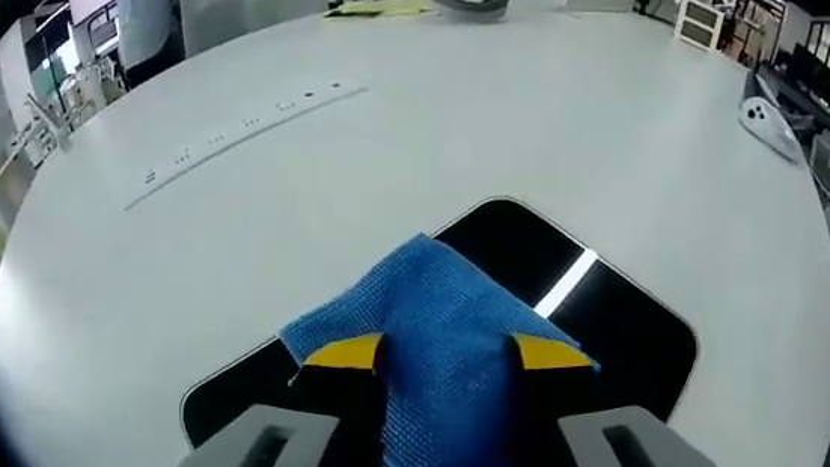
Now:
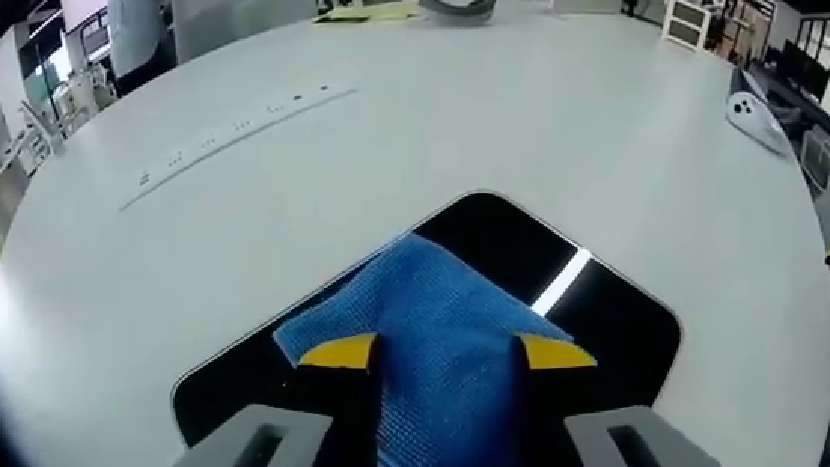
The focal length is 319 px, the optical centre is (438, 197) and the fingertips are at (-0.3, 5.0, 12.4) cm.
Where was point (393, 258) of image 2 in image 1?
[403, 258]
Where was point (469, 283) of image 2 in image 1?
[477, 286]
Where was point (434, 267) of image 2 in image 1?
[443, 268]
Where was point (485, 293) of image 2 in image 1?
[495, 297]
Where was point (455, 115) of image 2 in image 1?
[471, 115]
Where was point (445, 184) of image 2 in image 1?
[465, 191]
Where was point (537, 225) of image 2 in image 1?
[550, 229]
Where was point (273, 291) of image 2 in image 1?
[292, 301]
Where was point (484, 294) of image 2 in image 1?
[493, 298]
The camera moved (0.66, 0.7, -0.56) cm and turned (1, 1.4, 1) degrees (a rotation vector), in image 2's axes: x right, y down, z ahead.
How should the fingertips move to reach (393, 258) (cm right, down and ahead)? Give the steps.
Same point in image 1: (403, 258)
Lens distortion: small
Corrected for the turn = (403, 258) rotated by (-1, -1.4, -1) degrees = (396, 265)
Disparity in y = 265 - 258 = 7 px, too small to triangulate
Estimated depth: about 13.8 cm
Right of the camera = (x - centre x) * depth / focal length = (393 - 438) * 13.8 / 319 = -1.9 cm
Down from the camera = (y - centre y) * depth / focal length = (258 - 197) * 13.8 / 319 = 2.6 cm
From the fingertips = (right, down, depth) - fingertips = (-1.9, 2.6, 13.8) - (-0.3, 5.0, 12.4) = (-1.6, -2.4, 1.4) cm
Between the fingers? no
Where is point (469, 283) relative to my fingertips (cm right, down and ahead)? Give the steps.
Same point in image 1: (477, 286)
Lens distortion: small
Corrected for the turn = (477, 286) rotated by (-1, -1.4, -1) degrees = (471, 291)
Disparity in y = 291 - 283 = 8 px, too small to triangulate
Estimated depth: about 13.4 cm
Right of the camera = (x - centre x) * depth / focal length = (469 - 438) * 13.4 / 319 = 1.3 cm
Down from the camera = (y - centre y) * depth / focal length = (283 - 197) * 13.4 / 319 = 3.6 cm
From the fingertips = (right, down, depth) - fingertips = (1.3, 3.6, 13.4) - (-0.3, 5.0, 12.4) = (1.6, -1.4, 1.0) cm
Between the fingers? maybe
